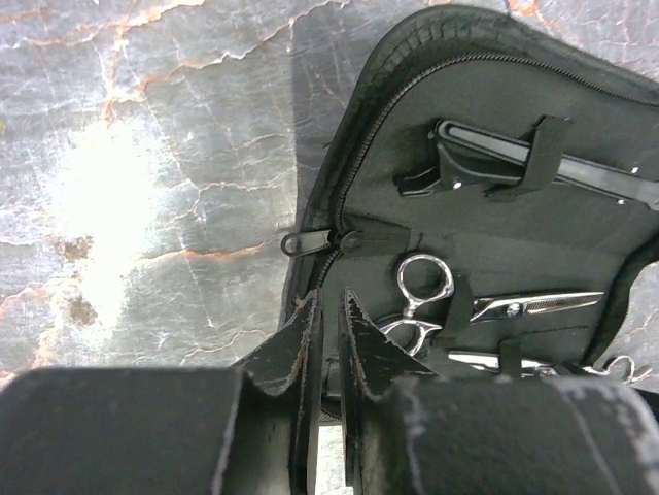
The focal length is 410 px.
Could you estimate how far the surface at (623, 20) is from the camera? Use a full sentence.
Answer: Measured from the camera, the surface at (623, 20) is 211 millimetres away.
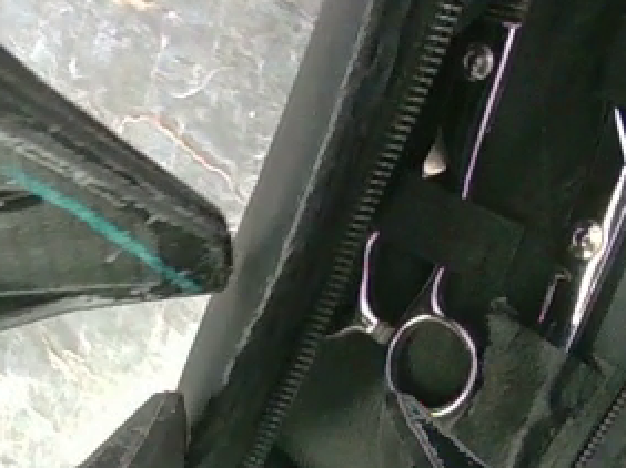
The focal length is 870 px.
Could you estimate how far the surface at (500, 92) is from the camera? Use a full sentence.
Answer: Measured from the camera, the surface at (500, 92) is 191 millimetres away.
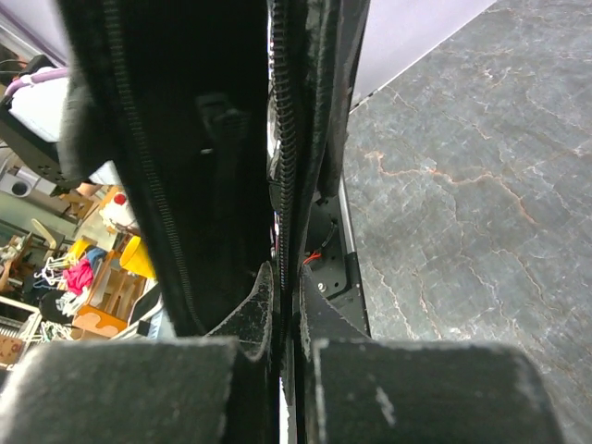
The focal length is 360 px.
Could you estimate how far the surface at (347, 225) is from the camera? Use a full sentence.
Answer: Measured from the camera, the surface at (347, 225) is 488 millimetres away.
